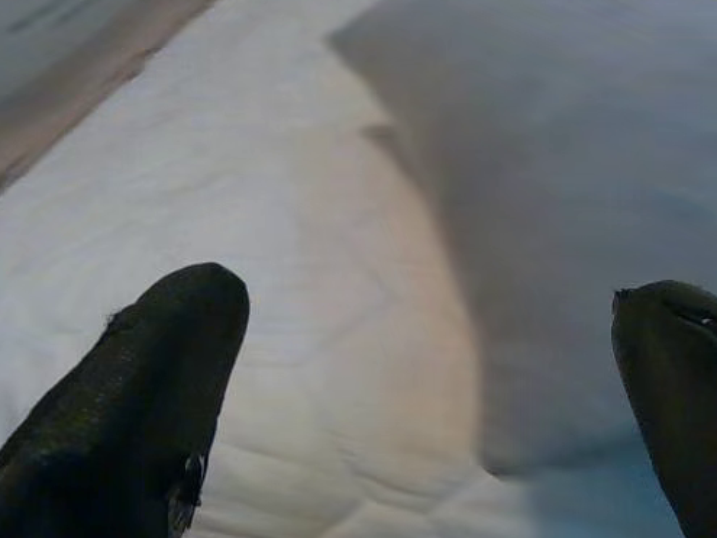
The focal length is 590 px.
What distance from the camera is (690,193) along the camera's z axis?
209mm

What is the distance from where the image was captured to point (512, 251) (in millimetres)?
235

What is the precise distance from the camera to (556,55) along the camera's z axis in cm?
27.6

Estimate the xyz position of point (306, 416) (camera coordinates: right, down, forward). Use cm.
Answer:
(-3.1, 9.0, 36.3)

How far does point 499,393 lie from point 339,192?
316 mm

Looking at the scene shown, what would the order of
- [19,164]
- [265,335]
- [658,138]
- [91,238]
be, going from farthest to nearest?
1. [19,164]
2. [91,238]
3. [265,335]
4. [658,138]

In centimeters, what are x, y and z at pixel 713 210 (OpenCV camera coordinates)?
(12.7, -2.1, 20.4)

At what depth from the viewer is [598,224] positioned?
0.215 meters

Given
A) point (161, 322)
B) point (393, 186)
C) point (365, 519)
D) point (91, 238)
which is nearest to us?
point (161, 322)

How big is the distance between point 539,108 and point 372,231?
0.209 m

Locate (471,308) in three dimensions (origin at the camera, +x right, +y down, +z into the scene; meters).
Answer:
(0.049, 0.017, 0.253)

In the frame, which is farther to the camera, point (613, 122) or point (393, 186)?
point (393, 186)

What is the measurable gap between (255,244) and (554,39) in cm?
28.0

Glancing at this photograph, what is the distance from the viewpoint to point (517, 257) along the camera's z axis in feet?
0.758

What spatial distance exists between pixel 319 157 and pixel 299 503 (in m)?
0.314

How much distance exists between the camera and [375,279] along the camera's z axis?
1.362 feet

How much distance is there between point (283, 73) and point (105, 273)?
34.8cm

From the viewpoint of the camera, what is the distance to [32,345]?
0.469m

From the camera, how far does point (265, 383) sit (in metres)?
0.382

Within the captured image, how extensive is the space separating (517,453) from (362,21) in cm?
36.3

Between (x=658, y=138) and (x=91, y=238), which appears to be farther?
(x=91, y=238)

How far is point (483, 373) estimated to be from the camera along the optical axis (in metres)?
0.225

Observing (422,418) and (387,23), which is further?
(387,23)
